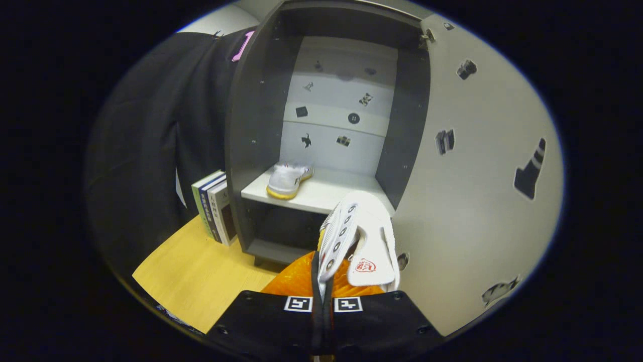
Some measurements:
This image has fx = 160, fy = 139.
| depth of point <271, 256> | 37.7cm |
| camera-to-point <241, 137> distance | 27.9cm |
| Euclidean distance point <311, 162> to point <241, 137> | 30.8cm |
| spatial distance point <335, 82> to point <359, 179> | 38.0cm |
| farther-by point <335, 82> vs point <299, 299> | 37.0cm |
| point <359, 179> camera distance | 51.5cm |
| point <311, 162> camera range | 56.4cm |
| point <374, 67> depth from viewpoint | 39.4cm |
